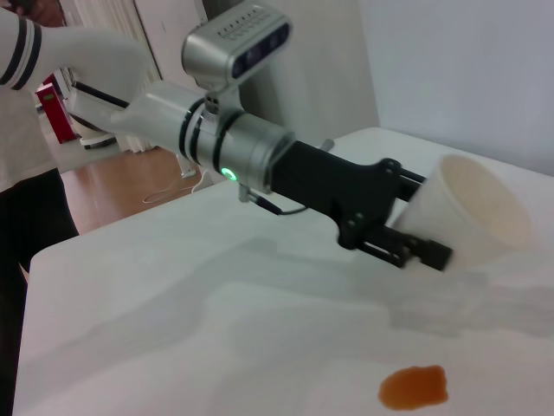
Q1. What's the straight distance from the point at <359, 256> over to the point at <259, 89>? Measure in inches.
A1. 54.2 inches.

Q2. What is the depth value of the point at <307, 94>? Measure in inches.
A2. 58.7 inches.

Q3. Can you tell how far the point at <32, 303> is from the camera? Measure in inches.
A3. 24.2 inches.

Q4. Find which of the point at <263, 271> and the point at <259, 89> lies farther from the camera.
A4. The point at <259, 89>.

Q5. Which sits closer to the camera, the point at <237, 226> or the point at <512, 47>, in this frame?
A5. The point at <512, 47>.

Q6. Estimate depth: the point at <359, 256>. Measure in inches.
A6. 21.2 inches.

